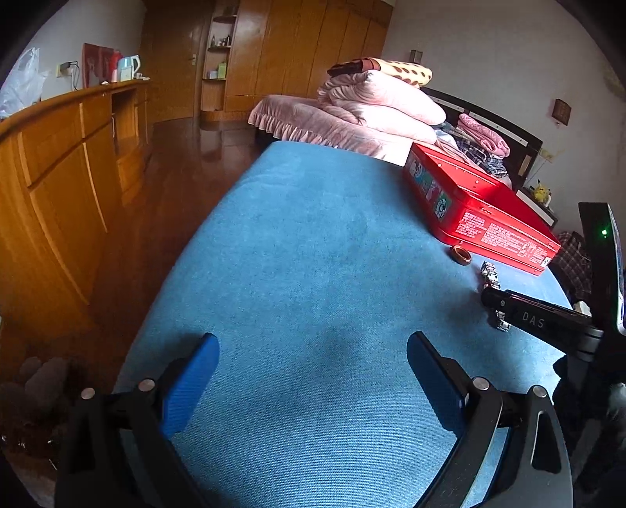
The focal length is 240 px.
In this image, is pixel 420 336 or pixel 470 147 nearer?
pixel 420 336

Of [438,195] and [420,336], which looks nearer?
[420,336]

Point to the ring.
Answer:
(461, 254)

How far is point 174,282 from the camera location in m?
0.15

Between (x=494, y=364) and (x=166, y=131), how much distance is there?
329.8 cm

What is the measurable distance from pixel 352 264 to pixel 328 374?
0.10 metres

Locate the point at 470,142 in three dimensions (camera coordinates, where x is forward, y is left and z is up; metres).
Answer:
(1.387, -1.227, 0.960)

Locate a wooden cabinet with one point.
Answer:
[59, 176]

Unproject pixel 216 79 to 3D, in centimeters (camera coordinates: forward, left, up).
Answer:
(223.9, 125.5, 244.6)

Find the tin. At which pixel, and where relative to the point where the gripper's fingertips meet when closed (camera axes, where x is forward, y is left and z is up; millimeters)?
[489, 223], offset (97, -211, 86)

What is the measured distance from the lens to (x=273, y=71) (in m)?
2.38

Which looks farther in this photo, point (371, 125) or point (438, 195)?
point (371, 125)

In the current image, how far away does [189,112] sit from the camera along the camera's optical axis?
8.670 ft

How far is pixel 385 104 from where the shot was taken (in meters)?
0.95

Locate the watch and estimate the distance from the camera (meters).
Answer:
[489, 270], 0.215 meters

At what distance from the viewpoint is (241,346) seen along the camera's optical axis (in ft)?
0.42

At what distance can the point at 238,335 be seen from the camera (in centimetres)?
13.2

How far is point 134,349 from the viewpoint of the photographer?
0.11 m

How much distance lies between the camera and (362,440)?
0.325 ft

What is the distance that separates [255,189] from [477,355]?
0.28 m

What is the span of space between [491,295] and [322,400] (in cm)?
18.2
